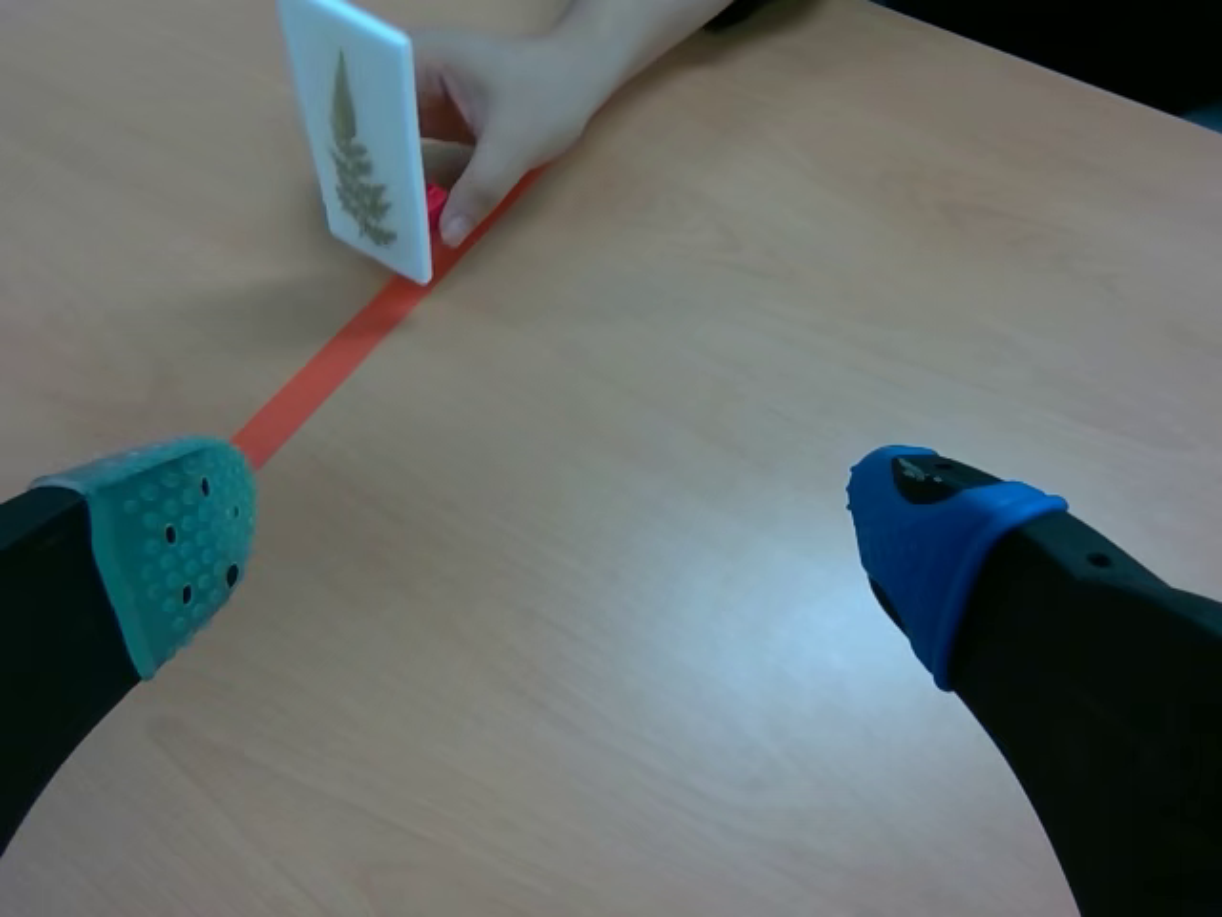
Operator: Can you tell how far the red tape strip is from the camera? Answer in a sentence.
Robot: Its depth is about 331 mm.
